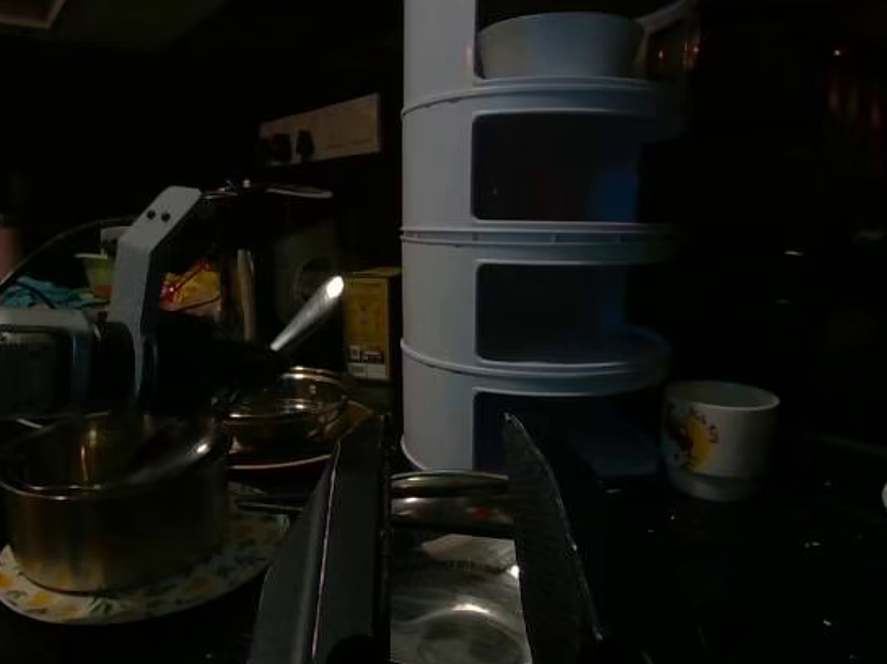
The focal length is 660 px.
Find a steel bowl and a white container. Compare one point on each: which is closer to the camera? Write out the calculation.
Steel bowl: at (113, 497), depth ≈ 37.9 cm
White container: at (591, 44), depth ≈ 48.4 cm
Compare the depths: 37.9 < 48.4
Closer to the camera: steel bowl
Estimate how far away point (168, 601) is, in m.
0.385
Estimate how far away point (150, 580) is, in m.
0.401
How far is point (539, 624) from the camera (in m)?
0.081
